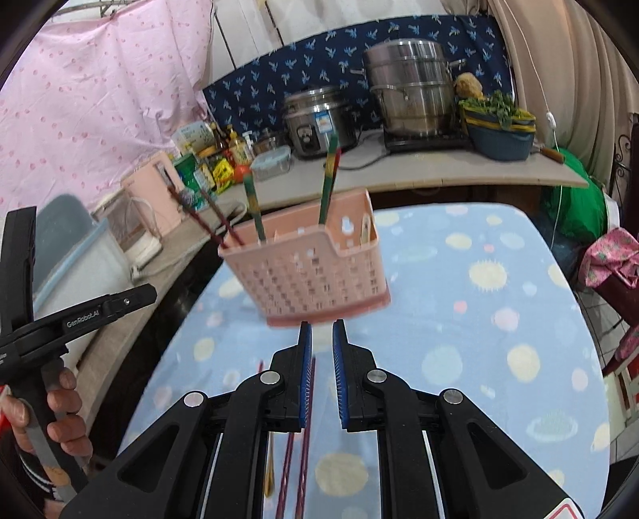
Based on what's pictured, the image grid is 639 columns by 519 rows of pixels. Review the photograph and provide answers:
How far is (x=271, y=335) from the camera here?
350 mm

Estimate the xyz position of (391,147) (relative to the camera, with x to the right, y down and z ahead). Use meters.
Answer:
(0.219, -0.372, 0.679)

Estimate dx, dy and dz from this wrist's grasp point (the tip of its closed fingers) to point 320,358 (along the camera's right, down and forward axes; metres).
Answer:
(-0.001, 0.077, 0.168)

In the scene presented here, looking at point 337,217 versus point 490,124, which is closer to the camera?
point 337,217

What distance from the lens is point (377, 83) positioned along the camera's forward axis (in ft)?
1.928

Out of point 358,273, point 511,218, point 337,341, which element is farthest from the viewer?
point 511,218

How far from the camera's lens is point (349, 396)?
72 mm

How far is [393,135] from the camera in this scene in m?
0.705

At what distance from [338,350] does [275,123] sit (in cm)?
125.0

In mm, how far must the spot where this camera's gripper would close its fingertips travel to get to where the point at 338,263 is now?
158

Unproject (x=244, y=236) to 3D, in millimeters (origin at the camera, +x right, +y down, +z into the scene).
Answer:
(-104, -44, 324)

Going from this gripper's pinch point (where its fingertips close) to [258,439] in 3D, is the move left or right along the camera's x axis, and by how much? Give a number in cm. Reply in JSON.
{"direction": "left", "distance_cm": 1.7}

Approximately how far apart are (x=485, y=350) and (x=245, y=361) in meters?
0.316

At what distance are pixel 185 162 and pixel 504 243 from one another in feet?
3.043

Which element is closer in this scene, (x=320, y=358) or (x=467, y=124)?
(x=320, y=358)

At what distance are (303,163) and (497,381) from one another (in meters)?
0.878

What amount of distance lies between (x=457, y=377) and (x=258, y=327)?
0.289 metres

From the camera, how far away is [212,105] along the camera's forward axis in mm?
999

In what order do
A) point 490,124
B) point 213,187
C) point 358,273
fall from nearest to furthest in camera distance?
point 358,273, point 490,124, point 213,187

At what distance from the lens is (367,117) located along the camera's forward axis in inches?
38.22

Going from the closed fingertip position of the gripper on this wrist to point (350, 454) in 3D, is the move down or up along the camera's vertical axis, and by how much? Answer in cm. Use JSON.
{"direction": "down", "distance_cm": 15.1}

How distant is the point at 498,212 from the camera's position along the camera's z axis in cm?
40.2

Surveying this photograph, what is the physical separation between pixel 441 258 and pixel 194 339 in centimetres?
44.2

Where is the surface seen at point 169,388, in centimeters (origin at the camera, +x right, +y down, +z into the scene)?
(-25.0, 19.8, 31.6)

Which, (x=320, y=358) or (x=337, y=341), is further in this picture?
(x=320, y=358)

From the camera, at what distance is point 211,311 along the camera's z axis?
43.4 cm

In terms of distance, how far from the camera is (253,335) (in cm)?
35.9
